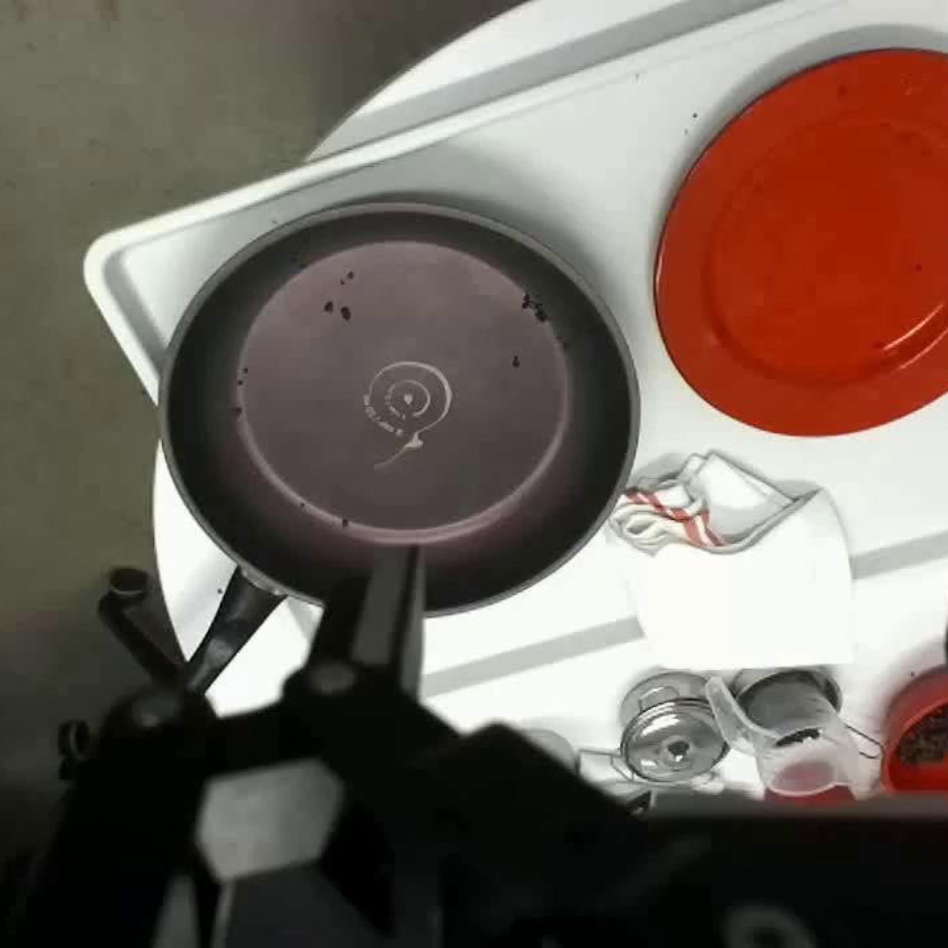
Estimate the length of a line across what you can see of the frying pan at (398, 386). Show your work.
Actual span ≈ 31.4 cm
Edges: (173, 479), (621, 339)
Apparent span = √((621 − 173)² + (479 − 339)²) = 469 px
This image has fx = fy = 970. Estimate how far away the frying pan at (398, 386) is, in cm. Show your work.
Depth = focal length × actual span / apparent span = 970 × 31.4 / 469 = 64.9 cm
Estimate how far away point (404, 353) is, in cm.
66.2
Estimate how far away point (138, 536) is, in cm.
162.1
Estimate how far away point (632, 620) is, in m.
0.812
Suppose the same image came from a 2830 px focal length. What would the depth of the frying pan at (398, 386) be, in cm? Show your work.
Depth = focal length × actual span / apparent span = 2830 × 31.4 / 469 = 189.5 cm
